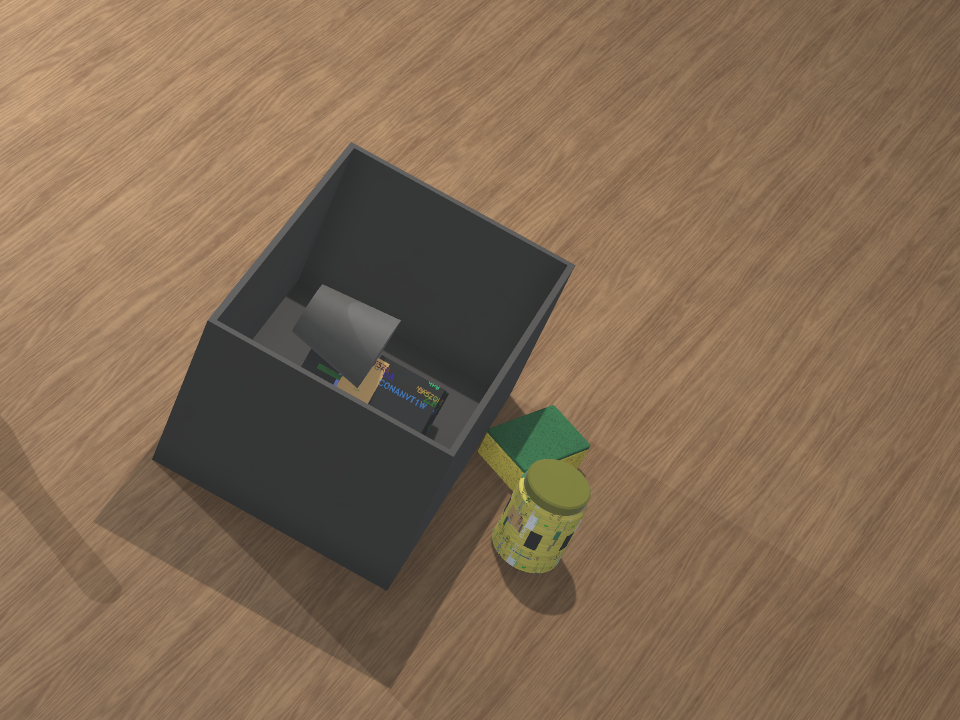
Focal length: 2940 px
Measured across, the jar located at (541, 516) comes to 8 centimeters.
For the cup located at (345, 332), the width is 10 centimeters.
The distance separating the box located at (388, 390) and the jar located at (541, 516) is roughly 23 centimeters.
